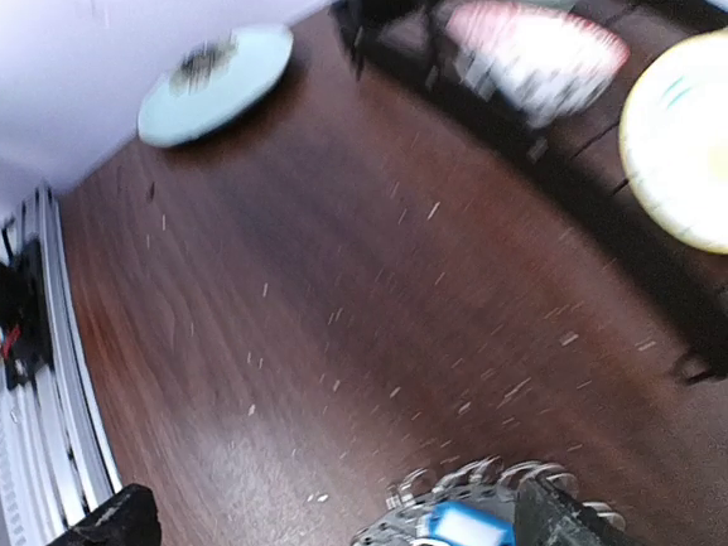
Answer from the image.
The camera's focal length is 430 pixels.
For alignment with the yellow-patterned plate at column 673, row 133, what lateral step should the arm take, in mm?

right 209 mm

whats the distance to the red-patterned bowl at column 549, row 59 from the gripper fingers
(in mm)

around 248 mm

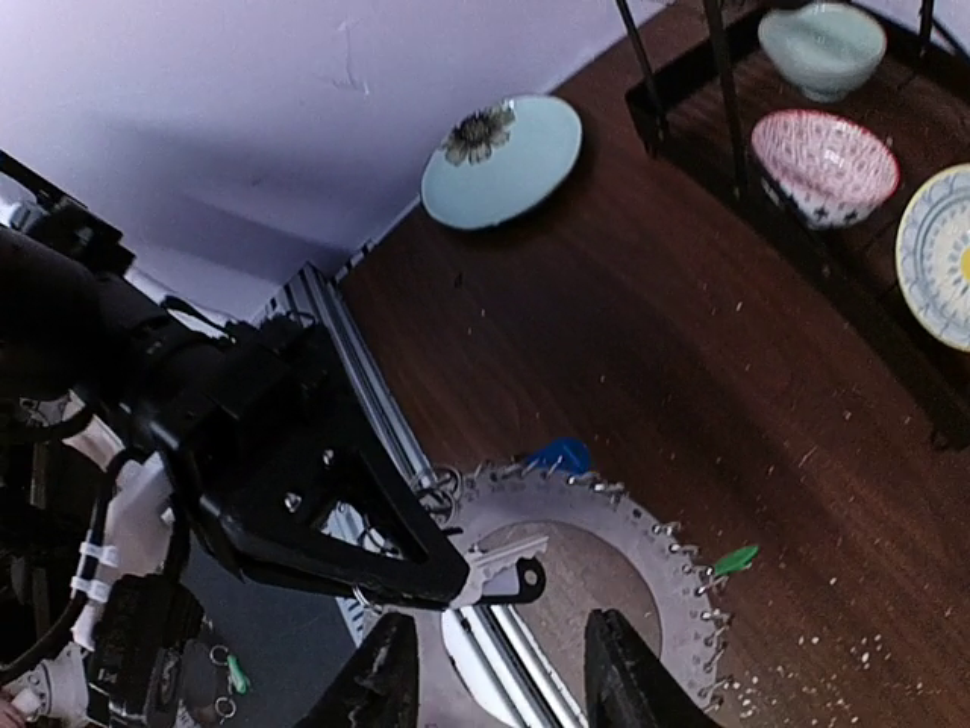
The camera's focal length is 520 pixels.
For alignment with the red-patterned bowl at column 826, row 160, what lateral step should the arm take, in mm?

right 272 mm

